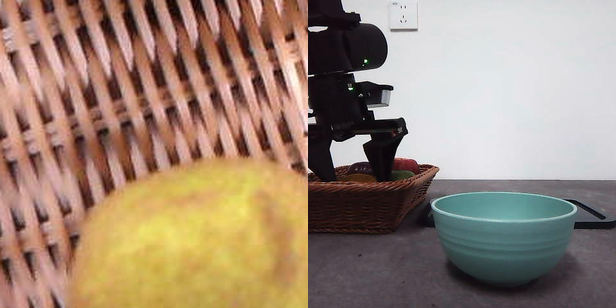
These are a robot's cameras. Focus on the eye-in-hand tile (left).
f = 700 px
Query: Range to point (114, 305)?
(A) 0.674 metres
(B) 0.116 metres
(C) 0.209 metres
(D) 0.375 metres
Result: (B)
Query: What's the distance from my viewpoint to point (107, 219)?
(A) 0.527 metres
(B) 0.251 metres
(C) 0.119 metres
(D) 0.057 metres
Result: (C)
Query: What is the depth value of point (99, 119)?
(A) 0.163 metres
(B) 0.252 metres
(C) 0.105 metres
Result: (A)
